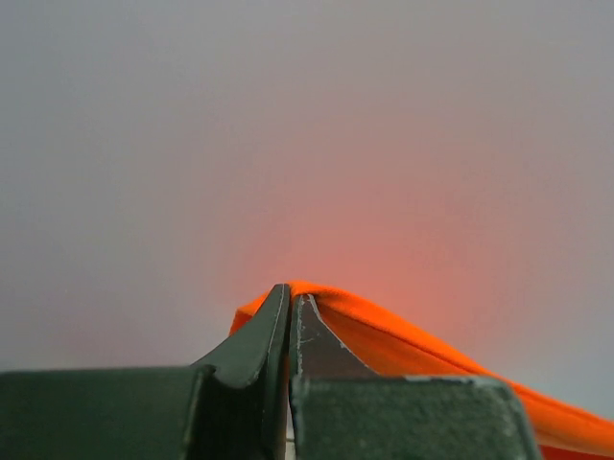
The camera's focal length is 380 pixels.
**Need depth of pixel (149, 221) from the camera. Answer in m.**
About 0.435 m

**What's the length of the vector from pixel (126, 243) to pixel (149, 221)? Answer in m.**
About 0.047 m

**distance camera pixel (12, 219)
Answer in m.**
About 0.429 m

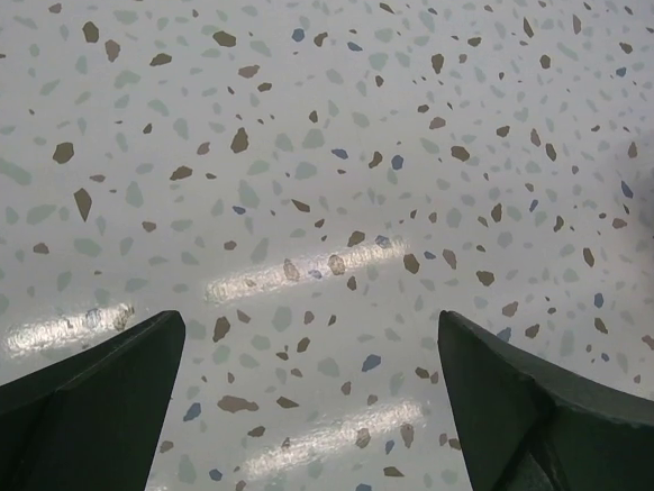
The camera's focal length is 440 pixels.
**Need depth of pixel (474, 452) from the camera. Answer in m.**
About 0.111 m

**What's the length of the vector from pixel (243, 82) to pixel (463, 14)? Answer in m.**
About 0.265 m

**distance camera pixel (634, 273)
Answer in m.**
About 0.461 m

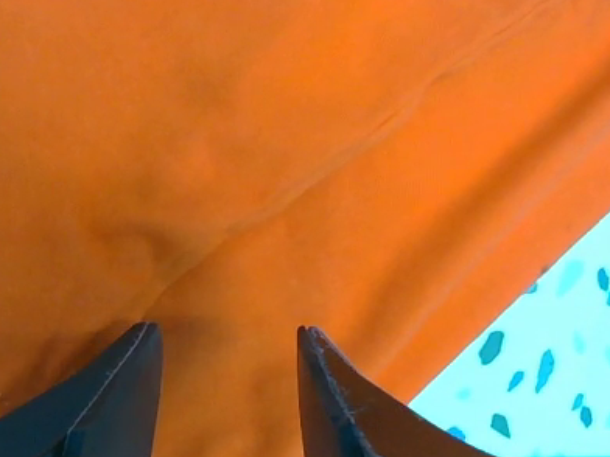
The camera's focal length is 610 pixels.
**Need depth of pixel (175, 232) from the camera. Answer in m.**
About 0.159 m

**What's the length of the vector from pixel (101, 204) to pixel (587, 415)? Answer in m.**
About 0.255 m

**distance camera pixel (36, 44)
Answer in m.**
About 0.134 m

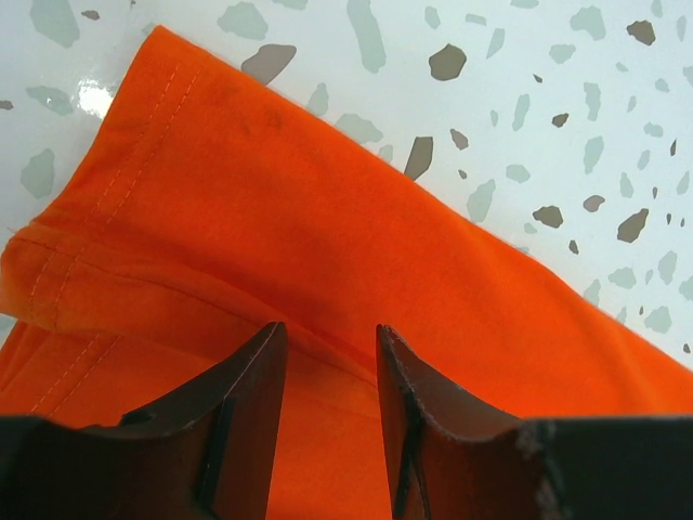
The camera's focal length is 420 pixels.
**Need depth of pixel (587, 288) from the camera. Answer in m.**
About 0.227 m

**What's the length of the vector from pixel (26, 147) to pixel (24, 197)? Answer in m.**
About 0.017 m

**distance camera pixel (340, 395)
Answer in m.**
About 0.174 m

